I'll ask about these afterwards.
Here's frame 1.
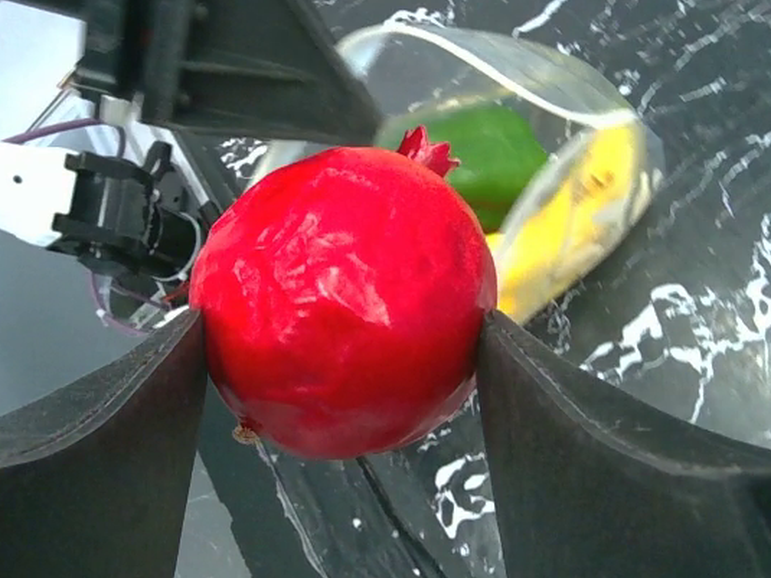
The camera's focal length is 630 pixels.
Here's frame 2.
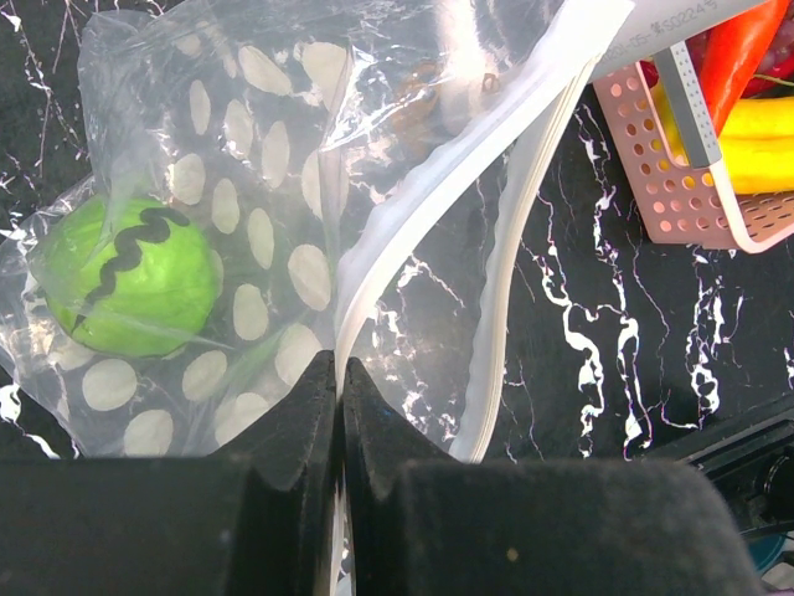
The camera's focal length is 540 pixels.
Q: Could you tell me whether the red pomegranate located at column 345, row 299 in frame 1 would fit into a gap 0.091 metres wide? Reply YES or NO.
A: YES
